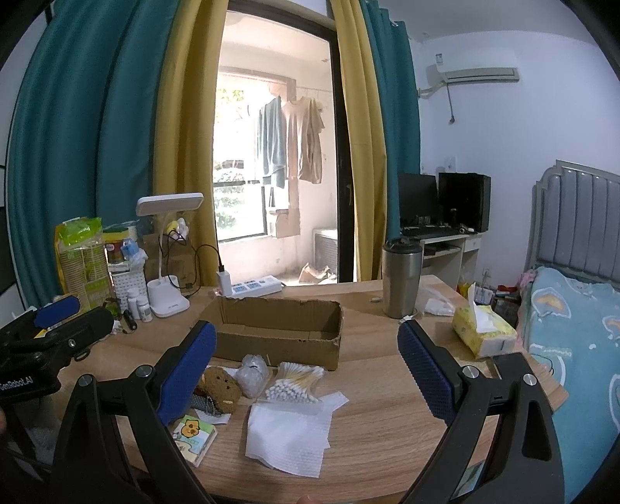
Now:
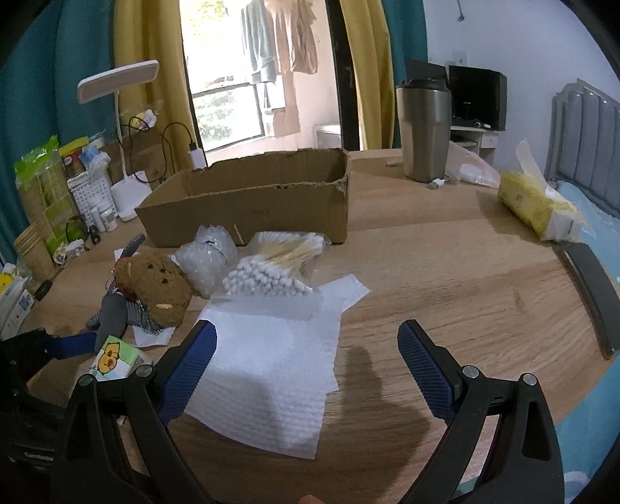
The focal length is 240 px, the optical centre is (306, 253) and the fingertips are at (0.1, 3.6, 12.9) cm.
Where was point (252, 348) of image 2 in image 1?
[284, 427]
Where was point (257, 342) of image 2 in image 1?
[287, 424]
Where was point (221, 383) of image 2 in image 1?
[269, 443]
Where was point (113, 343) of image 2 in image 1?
[192, 420]
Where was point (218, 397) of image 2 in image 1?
[268, 450]
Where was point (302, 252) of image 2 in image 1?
[312, 378]
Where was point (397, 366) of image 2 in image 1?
[361, 437]
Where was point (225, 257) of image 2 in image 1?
[263, 376]
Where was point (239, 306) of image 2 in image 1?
[276, 406]
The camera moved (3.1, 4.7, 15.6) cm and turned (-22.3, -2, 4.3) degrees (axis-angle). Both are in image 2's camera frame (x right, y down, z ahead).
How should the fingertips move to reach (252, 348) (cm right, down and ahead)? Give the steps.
In image 1: (284, 427)
Lens distortion: significant, but it mostly cancels in the depth
With the camera's turn undone = (284, 427) rotated by (22.3, 2, -4.3) degrees = (303, 312)
Disparity in x = 303 − 252 = 51 px
Pixels from centre = 303 − 306 = -3 px
Depth = (focal length × move right − pixels from centre × move ahead) ÷ disparity = (240 × 3.1 − (-3) × 15.6) ÷ 51 = (744 − (-46.8)) ÷ 51 = 790.8 ÷ 51 = 15.5 cm
Right of the camera ≈ -3.8 cm
Down from the camera ≈ 6.6 cm
Offset = (right, down, depth) − fingertips = (-3.8, 6.6, 15.5) − (0.1, 3.6, 12.9) = (-3.9, 3.0, 2.6) cm
Between the fingers? no
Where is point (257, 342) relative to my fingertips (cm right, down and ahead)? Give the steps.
In image 1: (287, 424)
Lens distortion: significant, but it mostly cancels in the depth
With the camera's turn undone = (287, 424) rotated by (22.3, 2, -4.3) degrees = (306, 310)
Disparity in x = 306 − 257 = 49 px
Pixels from centre = 306 − 306 = 0 px
Depth = (focal length × move right − pixels from centre × move ahead) ÷ disparity = (240 × 3.1 − 0 × 15.6) ÷ 49 = (744 − 0) ÷ 49 = 744 ÷ 49 = 15.2 cm
Right of the camera ≈ -3.3 cm
Down from the camera ≈ 6.0 cm
Offset = (right, down, depth) − fingertips = (-3.3, 6.0, 15.2) − (0.1, 3.6, 12.9) = (-3.4, 2.4, 2.3) cm
Between the fingers? no
